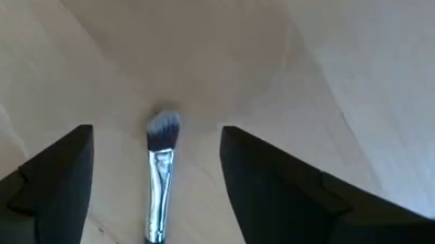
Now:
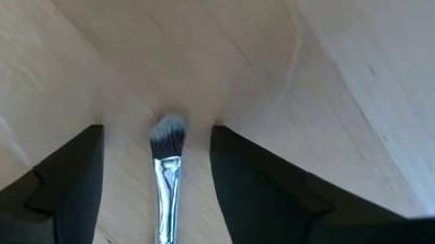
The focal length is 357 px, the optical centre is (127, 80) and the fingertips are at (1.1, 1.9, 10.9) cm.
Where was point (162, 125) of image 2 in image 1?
[159, 119]
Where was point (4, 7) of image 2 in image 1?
[14, 2]
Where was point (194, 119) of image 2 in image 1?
[187, 115]
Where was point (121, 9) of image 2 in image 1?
[122, 10]
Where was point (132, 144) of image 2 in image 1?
[127, 136]
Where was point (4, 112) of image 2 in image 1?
[5, 101]
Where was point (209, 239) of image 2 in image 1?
[194, 225]
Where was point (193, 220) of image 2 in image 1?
[180, 208]
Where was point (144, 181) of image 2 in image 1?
[136, 172]
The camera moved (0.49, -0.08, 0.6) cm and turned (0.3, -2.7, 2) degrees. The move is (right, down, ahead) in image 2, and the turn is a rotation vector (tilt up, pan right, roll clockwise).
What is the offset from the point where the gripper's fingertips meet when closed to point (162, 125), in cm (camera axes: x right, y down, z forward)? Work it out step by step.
Match in image 1: (159, 119)
Lens distortion: small
With the camera's turn undone = (159, 119) rotated by (-0.3, 2.7, -2) degrees = (177, 120)
Shift in x = 177 - 162 = 15 px
Pixels from centre = 177 - 127 = 50 px
Depth = (focal length * move right - pixels from centre * move ahead) / shift = (357 * 0.49 - 50 * 0.6) / 15 = (174.93 - 30) / 15 = 144.93 / 15 = 9.7 cm
Right of the camera = (x - centre x) * depth / focal length = (162 - 127) * 9.7 / 357 = 1.0 cm
Down from the camera = (y - centre y) * depth / focal length = (125 - 80) * 9.7 / 357 = 1.2 cm
Offset = (right, down, depth) - fingertips = (1.0, 1.2, 9.7) - (1.1, 1.9, 10.9) = (-0.1, -0.7, -1.2) cm
If I closed now, would that point be between the fingertips? maybe
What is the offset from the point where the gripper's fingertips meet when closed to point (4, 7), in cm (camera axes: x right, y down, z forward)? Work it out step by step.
Match in image 1: (14, 2)
Lens distortion: small
With the camera's turn undone = (14, 2) rotated by (-0.3, 2.7, -2) degrees = (30, 9)
Shift in x = 30 - 4 = 26 px
Pixels from centre = 30 - 127 = -97 px
Depth = (focal length * move right - pixels from centre * move ahead) / shift = (357 * 0.49 - (-97) * 0.6) / 26 = (174.93 - (-58.2)) / 26 = 233.13 / 26 = 9.0 cm
Right of the camera = (x - centre x) * depth / focal length = (4 - 127) * 9.0 / 357 = -3.1 cm
Down from the camera = (y - centre y) * depth / focal length = (7 - 80) * 9.0 / 357 = -1.8 cm
Offset = (right, down, depth) - fingertips = (-3.1, -1.8, 9.0) - (1.1, 1.9, 10.9) = (-4.2, -3.7, -1.9) cm
If I closed now, would that point be between the fingertips? no
